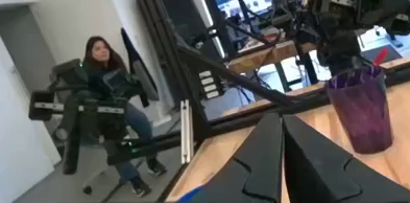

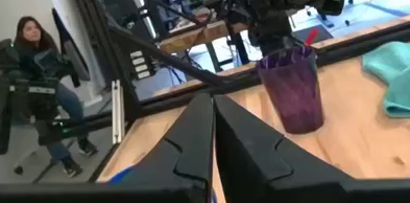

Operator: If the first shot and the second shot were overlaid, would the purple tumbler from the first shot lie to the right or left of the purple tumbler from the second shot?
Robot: right
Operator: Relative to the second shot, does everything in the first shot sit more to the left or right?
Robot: right
